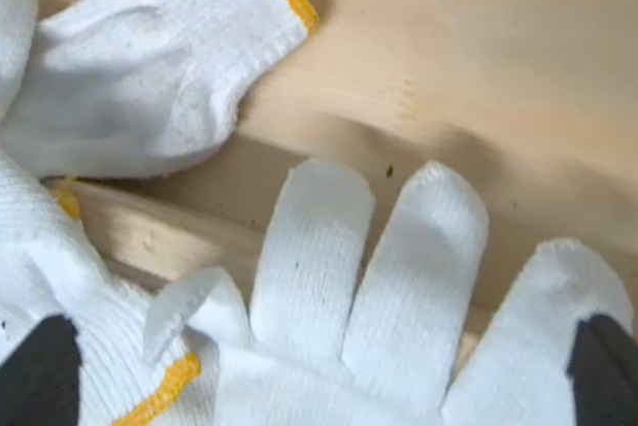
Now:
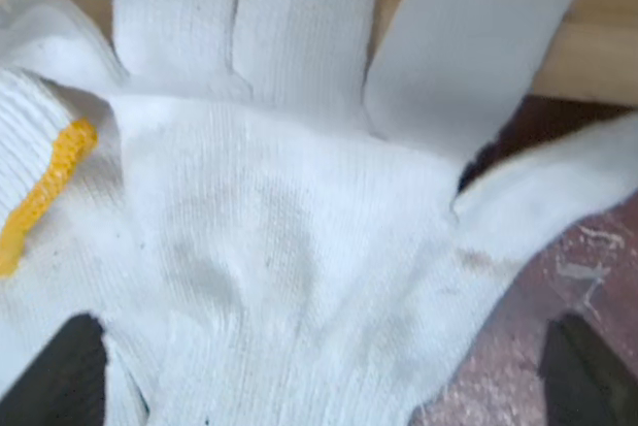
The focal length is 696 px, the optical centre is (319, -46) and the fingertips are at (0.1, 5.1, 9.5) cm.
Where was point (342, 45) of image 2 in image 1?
[431, 364]
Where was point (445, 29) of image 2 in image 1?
[514, 371]
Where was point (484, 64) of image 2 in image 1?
[541, 409]
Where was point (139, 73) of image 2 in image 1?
[264, 341]
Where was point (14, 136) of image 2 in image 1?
[135, 355]
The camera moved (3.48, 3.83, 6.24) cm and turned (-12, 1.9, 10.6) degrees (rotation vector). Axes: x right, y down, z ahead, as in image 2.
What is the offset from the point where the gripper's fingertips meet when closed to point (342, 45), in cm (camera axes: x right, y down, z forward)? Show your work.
In image 1: (431, 364)
Lens distortion: small, but non-square pixels can throw off triangulation
Depth by eye ≈ 14.9 cm
Right of the camera = (x - centre x) × depth / focal length = (342 - 319) × 14.9 / 696 = 0.5 cm
Down from the camera = (y - centre y) × depth / focal length = (45 - (-46)) × 14.9 / 696 = 1.9 cm
Offset = (right, down, depth) - fingertips = (0.5, 1.9, 14.9) - (0.1, 5.1, 9.5) = (0.4, -3.2, 5.4) cm
Between the fingers? no
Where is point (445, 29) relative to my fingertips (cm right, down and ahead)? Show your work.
In image 1: (514, 371)
Lens distortion: small, but non-square pixels can throw off triangulation
Depth by eye ≈ 14.3 cm
Right of the camera = (x - centre x) × depth / focal length = (445 - 319) × 14.3 / 696 = 2.6 cm
Down from the camera = (y - centre y) × depth / focal length = (29 - (-46)) × 14.3 / 696 = 1.5 cm
Offset = (right, down, depth) - fingertips = (2.6, 1.5, 14.3) - (0.1, 5.1, 9.5) = (2.5, -3.6, 4.8) cm
Between the fingers? no
